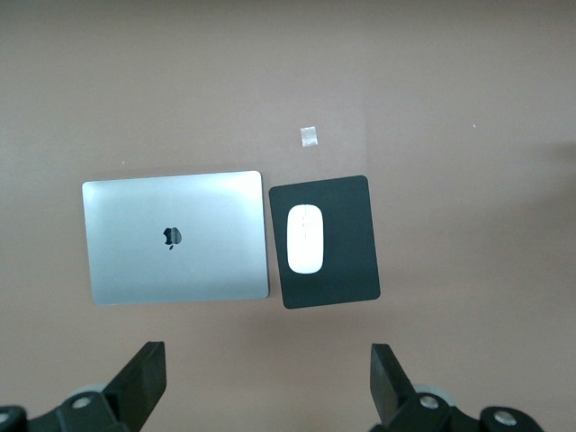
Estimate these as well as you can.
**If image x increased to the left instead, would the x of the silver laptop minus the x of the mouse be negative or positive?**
Positive

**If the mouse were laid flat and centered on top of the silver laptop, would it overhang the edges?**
No

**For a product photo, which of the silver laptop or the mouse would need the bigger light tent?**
The silver laptop

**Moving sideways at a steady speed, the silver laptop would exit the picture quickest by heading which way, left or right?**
Left

